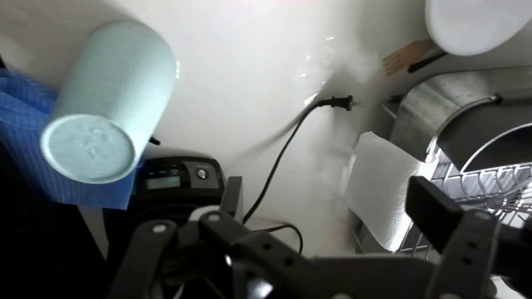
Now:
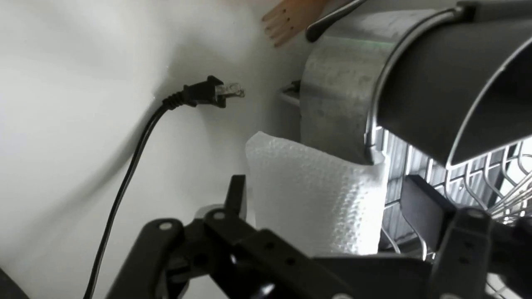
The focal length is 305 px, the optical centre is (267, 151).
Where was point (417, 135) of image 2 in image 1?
[453, 155]
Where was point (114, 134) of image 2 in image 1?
[288, 115]
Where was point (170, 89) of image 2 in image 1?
[323, 96]
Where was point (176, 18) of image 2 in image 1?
[336, 59]
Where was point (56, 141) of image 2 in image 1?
[262, 116]
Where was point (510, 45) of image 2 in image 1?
[505, 128]
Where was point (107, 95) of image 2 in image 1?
[291, 96]
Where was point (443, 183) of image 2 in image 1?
[478, 173]
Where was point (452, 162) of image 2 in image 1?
[466, 170]
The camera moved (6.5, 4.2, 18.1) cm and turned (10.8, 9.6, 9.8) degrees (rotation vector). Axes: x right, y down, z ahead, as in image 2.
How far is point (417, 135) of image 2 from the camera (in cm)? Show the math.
Same point in image 1: (453, 155)
Lens distortion: small
With the camera's turn undone = (453, 155) rotated by (-10.8, -9.6, -9.8) degrees = (393, 185)
Disparity in y = 185 − 135 = 50 px
Pixels from centre = 185 − 151 = 34 px
Depth = (focal length × move down − pixels from centre × move ahead) / disparity = (305 × 4.2 − 34 × 18.1) / 50 = (1281 − 615.4) / 50 = 665.6 / 50 = 13.3 cm
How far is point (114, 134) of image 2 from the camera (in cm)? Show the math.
Same point in image 1: (288, 115)
Lens distortion: small
With the camera's turn undone = (288, 115) rotated by (-10.8, -9.6, -9.8) degrees = (235, 174)
Disparity in x = 235 − 114 = 121 px
Pixels from centre = 235 − 267 = -32 px
Depth = (focal length × move right − pixels from centre × move ahead) / disparity = (305 × 6.5 − (-32) × 18.1) / 121 = (1982.5 − (-579.2)) / 121 = 2561.7 / 121 = 21.2 cm
